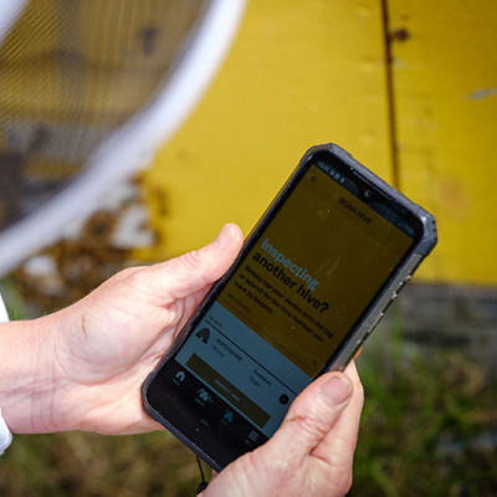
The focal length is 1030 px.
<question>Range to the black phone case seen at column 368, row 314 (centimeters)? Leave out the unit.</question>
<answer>51.9</answer>
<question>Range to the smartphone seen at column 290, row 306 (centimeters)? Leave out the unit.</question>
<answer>53.8</answer>
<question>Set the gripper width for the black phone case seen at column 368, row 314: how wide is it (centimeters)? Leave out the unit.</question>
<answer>7.9</answer>
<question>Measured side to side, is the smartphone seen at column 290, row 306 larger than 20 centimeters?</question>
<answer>No</answer>
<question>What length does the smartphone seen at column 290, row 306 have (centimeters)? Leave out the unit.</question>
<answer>17.0</answer>
